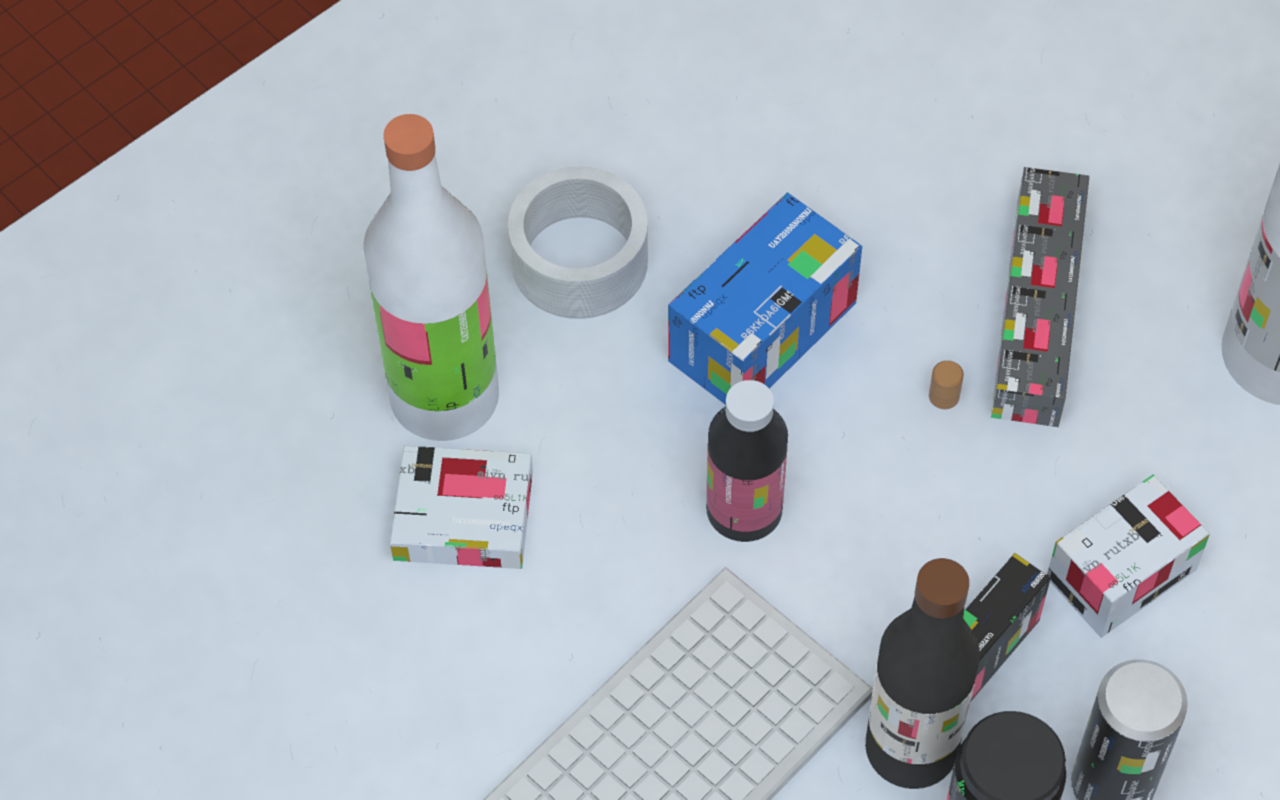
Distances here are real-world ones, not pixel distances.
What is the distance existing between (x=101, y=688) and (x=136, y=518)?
0.13 meters

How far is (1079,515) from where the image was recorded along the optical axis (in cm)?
182.1

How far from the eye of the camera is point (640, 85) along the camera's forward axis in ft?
6.60

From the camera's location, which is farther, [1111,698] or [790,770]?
[790,770]

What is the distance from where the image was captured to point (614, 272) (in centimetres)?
186.8

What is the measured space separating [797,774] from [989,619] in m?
0.16

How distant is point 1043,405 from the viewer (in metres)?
1.83

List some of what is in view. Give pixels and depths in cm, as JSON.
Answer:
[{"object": "box", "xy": [1041, 297], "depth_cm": 186.3}]

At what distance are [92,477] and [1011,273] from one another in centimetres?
64.6

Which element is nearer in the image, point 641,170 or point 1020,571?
point 1020,571

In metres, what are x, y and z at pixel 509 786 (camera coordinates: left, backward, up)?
(0.082, -1.709, -0.244)

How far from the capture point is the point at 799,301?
1823mm

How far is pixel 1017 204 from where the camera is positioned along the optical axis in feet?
6.38

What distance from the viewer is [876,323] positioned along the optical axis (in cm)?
190.1

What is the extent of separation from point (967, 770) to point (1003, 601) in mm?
168

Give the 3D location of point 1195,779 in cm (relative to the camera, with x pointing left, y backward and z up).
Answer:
(-35.4, -172.3, -24.2)

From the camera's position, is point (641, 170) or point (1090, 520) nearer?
point (1090, 520)

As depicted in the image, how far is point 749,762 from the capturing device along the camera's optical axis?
1713 millimetres
